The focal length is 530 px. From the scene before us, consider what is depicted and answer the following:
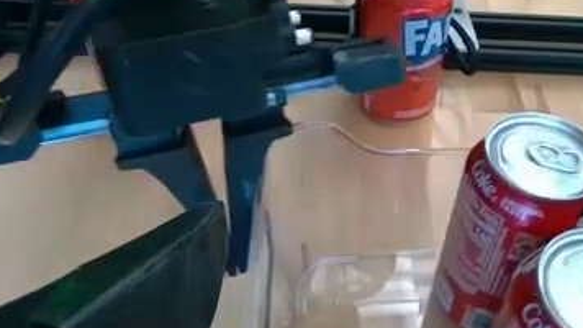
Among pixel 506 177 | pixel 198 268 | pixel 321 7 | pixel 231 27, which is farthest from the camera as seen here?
pixel 321 7

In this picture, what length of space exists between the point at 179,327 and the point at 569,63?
474 mm

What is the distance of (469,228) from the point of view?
23.7cm

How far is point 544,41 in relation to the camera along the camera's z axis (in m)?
0.487

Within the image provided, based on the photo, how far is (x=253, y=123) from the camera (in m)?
0.229

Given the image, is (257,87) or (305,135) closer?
(257,87)

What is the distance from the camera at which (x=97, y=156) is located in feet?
1.370

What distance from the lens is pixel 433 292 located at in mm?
309

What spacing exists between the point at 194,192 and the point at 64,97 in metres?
0.065

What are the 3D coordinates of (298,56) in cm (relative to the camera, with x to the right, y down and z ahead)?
(0.4, -4.7, 23.3)

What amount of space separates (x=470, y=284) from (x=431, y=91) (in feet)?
0.633

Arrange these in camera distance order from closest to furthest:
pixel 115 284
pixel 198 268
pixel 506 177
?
pixel 115 284
pixel 198 268
pixel 506 177

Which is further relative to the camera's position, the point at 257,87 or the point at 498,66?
the point at 498,66

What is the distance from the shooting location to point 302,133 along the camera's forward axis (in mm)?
425

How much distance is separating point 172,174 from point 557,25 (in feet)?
1.400

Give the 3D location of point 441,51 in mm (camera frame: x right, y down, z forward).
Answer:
(110, -83, 380)

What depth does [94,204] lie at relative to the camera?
0.385 meters

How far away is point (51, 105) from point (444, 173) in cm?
26.4

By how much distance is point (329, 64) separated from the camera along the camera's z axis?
0.750 ft

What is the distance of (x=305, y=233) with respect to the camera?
35.8cm

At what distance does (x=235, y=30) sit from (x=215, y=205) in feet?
0.246

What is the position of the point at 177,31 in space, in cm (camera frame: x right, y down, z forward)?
(-3.3, -3.9, 16.3)

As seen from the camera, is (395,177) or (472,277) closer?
(472,277)
